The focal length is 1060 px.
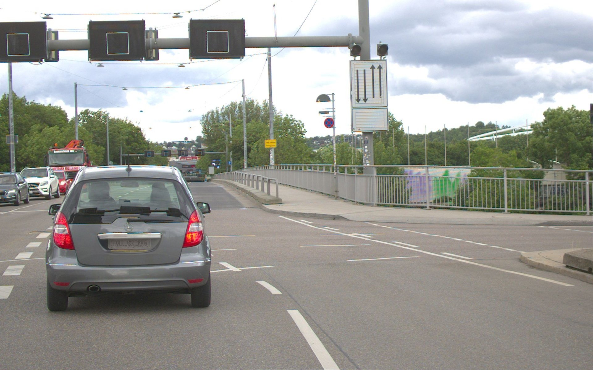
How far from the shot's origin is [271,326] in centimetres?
1023

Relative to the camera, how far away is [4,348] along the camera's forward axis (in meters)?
9.04

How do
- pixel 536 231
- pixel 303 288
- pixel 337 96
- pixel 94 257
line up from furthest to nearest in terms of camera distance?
1. pixel 337 96
2. pixel 536 231
3. pixel 303 288
4. pixel 94 257

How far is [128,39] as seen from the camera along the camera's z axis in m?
34.5

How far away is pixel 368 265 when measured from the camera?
1664cm

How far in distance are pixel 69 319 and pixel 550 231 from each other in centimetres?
1671

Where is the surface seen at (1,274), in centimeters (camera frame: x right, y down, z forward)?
(-432, 137, 1560)

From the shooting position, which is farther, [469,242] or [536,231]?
[536,231]

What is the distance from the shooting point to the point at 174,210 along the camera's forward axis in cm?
1113

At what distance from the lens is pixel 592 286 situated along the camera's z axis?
535 inches

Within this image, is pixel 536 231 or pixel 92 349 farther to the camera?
pixel 536 231

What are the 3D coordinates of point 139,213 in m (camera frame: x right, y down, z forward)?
(-1.56, 0.32, 10.66)

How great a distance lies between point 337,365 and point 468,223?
819 inches

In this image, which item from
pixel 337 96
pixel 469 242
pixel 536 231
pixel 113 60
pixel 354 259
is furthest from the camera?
pixel 337 96

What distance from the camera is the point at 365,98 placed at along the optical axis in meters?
35.4

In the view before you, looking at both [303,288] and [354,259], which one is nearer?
[303,288]

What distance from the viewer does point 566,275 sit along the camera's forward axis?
14920 millimetres

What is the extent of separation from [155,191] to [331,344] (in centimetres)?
255

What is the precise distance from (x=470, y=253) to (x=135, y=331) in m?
10.1

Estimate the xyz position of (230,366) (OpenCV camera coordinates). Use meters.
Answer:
(-0.49, 1.44, 8.24)

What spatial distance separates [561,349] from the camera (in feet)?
29.5

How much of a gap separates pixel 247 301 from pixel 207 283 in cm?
142

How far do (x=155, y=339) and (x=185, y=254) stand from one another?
1197 mm
